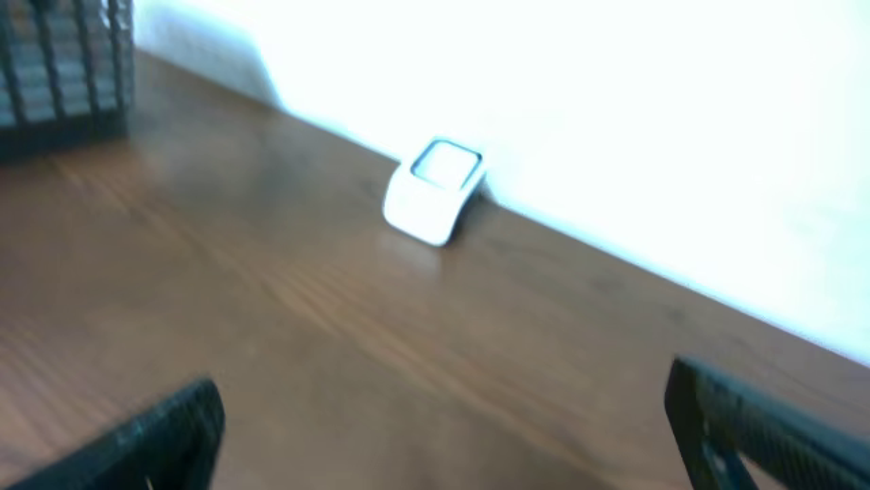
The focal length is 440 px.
how far in front of the tool tip is the white barcode scanner @ 432,185, along the approach
A. 16.5 inches B. 5.9 inches C. 3.6 inches D. 9.9 inches
Answer: A
